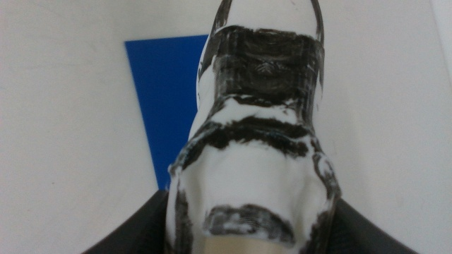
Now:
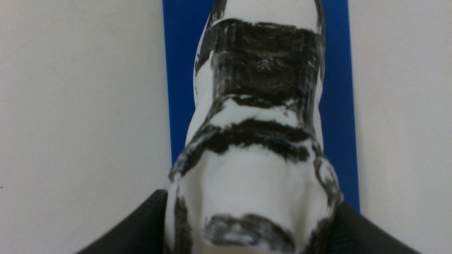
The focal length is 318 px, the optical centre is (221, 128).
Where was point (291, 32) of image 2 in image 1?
moved
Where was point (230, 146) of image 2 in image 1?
moved
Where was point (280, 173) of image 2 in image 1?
moved
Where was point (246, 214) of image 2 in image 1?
moved
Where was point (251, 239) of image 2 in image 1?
moved
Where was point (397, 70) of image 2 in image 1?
hidden
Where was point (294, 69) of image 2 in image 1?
on the gripper
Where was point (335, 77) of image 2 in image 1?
hidden
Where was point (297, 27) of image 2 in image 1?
moved
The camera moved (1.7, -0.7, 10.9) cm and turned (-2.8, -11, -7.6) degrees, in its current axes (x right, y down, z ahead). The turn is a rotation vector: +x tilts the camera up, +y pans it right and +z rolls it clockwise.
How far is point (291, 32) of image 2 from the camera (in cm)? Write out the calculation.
Match in image 1: it moved, so can't triangulate
Depth by eye ≈ 10.4 cm
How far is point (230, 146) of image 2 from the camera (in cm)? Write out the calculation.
Match in image 1: it moved, so can't triangulate
Depth by eye ≈ 8.4 cm
